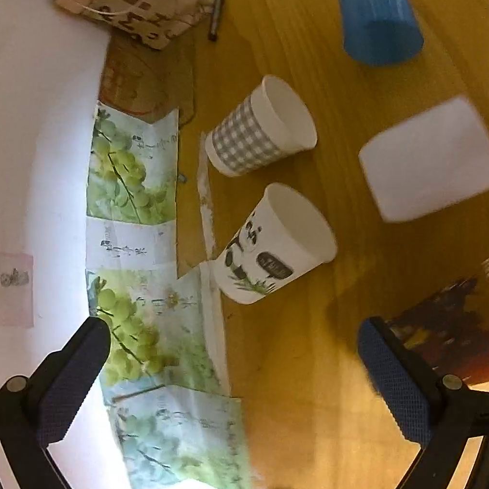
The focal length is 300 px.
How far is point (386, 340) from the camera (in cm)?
8.7
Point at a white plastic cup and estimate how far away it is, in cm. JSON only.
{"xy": [278, 244], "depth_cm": 20.0}
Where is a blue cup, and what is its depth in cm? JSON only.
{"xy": [377, 9], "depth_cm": 16.0}
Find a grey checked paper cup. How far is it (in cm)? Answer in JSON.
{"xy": [259, 130], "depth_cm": 22.4}
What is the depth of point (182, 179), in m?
0.363
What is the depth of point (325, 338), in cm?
23.6
